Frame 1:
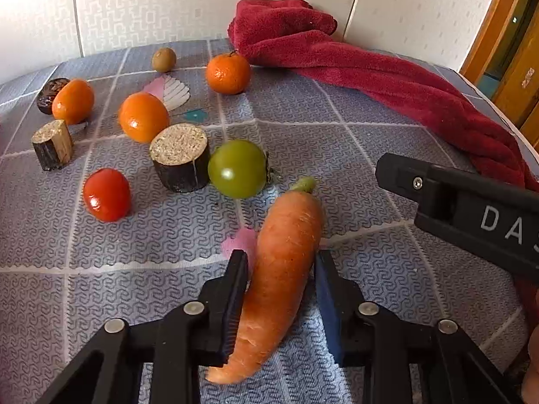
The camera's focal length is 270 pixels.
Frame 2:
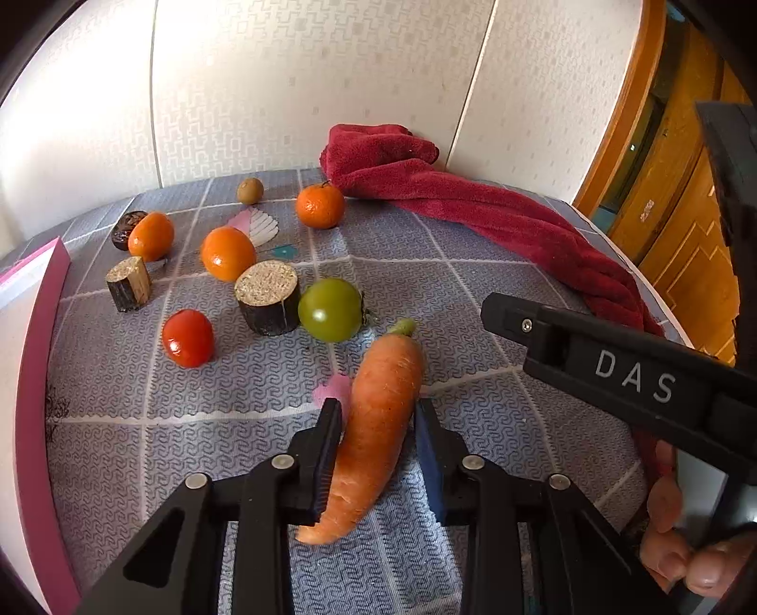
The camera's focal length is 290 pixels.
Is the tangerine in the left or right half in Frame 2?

left

